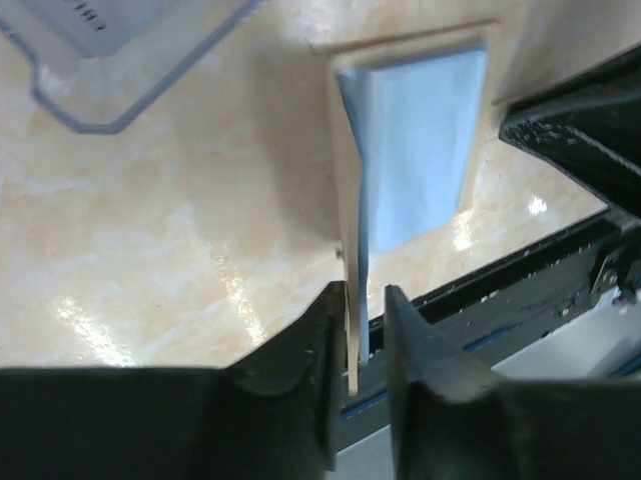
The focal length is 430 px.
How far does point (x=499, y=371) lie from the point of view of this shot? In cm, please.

Estimated at 7.3 cm.

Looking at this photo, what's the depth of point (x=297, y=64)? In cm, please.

Maybe 16.2 cm.

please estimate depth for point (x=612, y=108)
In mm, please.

162 mm or so.

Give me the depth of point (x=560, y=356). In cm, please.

Approximately 48.3 cm.

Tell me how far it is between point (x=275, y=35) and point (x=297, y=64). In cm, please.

It comes to 1.3 cm.

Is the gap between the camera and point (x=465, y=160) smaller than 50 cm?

yes

